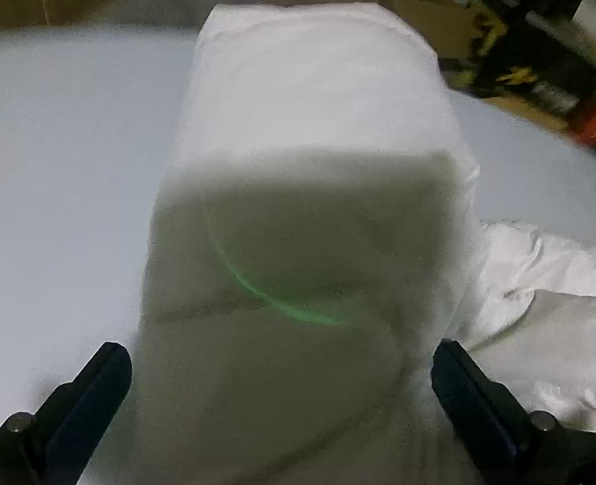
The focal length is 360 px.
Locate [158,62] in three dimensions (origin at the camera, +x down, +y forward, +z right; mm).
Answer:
(-121, 205, -93)

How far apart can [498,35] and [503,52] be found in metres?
0.07

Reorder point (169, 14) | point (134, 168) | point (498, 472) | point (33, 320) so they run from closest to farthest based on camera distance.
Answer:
point (498, 472)
point (33, 320)
point (134, 168)
point (169, 14)

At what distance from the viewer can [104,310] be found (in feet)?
0.41

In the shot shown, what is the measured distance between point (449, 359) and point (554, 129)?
1511 millimetres

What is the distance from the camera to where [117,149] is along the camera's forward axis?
16.5 centimetres

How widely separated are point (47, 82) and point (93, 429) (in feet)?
0.74

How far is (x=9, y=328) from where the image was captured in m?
0.11

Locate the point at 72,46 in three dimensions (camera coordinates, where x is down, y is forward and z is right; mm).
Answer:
(-154, 206, -176)

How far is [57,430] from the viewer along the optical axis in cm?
5.3

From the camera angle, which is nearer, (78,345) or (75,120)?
(78,345)

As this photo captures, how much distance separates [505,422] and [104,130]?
0.701 feet

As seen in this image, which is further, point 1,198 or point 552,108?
point 552,108

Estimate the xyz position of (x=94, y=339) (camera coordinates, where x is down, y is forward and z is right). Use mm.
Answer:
(38, 118, -78)

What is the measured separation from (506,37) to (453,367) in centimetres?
135.0

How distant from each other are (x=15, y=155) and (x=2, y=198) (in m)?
0.03

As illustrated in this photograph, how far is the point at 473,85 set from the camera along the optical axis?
1.15 metres

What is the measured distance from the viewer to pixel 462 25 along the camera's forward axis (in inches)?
37.69

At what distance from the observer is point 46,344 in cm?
11.0

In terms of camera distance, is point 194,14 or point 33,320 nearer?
point 33,320

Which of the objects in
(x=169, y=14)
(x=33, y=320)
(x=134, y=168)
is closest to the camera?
(x=33, y=320)

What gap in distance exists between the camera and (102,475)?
92 mm

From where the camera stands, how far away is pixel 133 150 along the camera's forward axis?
167mm
